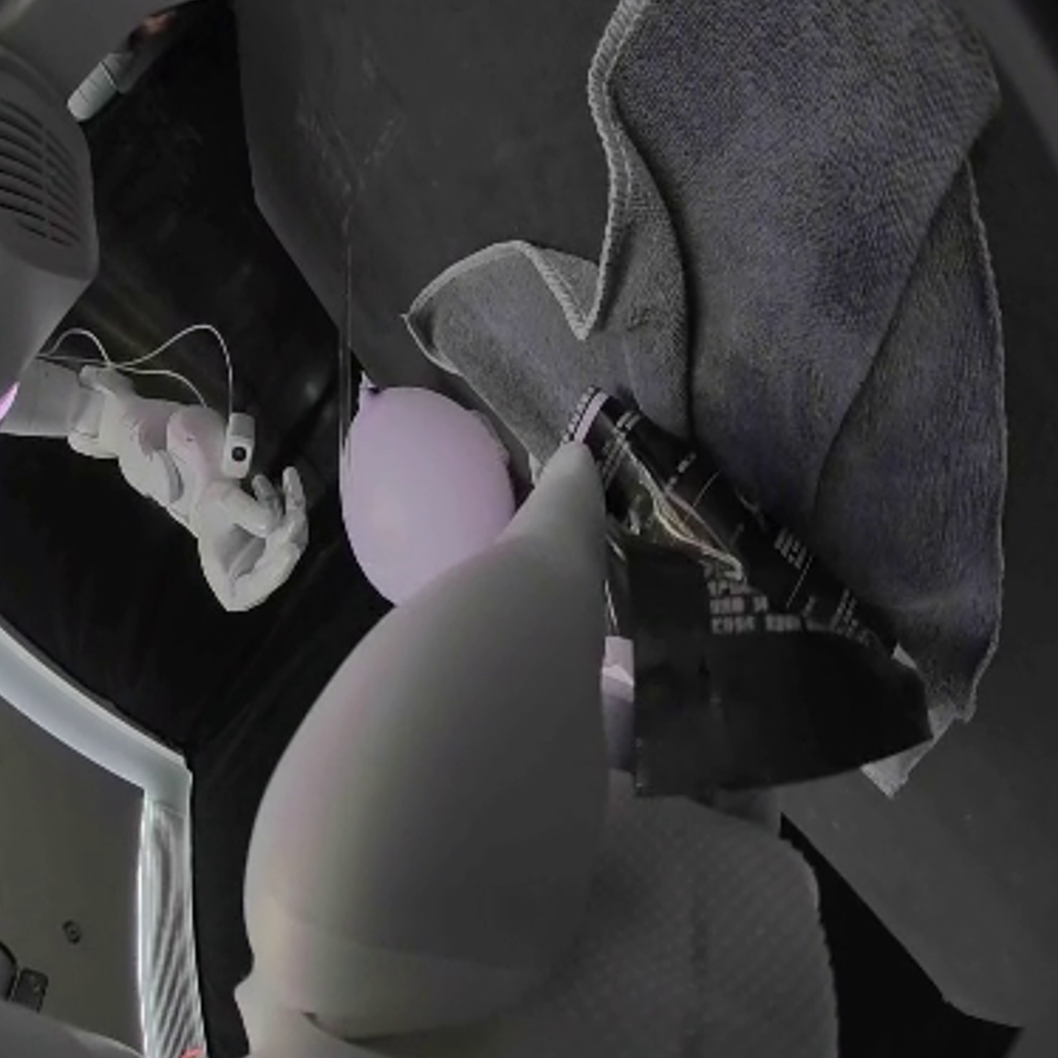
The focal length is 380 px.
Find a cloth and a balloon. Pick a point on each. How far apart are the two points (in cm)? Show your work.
Cloth: at (793, 278), depth: about 6.8 cm
Balloon: at (425, 476), depth: about 29.9 cm
Difference across the image: about 12.7 cm
Depth difference = 29.9 - 6.8 = 23.1 cm
Total distance = sqrt(difference across the image^2 + depth difference^2) = sqrt(12.7^2 + 23.1^2) = 26.4 cm
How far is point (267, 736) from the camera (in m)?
1.20
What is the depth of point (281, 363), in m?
1.10
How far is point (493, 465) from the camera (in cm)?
32.5
